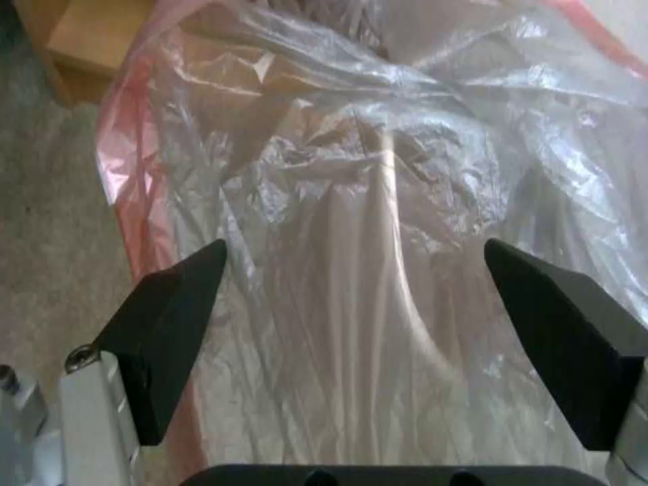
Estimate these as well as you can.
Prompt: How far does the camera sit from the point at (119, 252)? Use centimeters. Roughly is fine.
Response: Estimated at 37 centimeters.

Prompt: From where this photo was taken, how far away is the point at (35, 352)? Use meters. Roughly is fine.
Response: Somewhere near 0.32 meters.

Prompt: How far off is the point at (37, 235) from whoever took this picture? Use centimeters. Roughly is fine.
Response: Looks like 35 centimeters.

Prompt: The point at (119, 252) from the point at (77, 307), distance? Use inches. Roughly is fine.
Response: Roughly 2 inches.

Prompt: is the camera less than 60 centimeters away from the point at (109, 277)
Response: yep

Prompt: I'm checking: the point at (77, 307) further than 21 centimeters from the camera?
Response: yep

